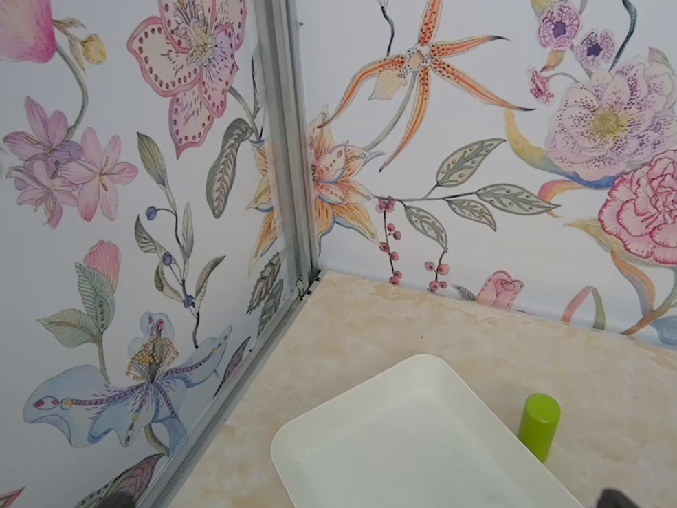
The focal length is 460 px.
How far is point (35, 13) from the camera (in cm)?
28.5
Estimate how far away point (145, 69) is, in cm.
37.1
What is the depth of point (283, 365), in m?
0.518
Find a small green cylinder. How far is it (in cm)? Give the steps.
Pixel: (540, 419)
Opposite edges: (530, 449), (547, 395)
Apparent size = sqrt((547 - 530)**2 + (449 - 395)**2) = 57 px
Physical size ~ 4.8 cm
Depth = focal length * physical size / apparent size = 460 * 4.8 / 57 = 38.7 cm
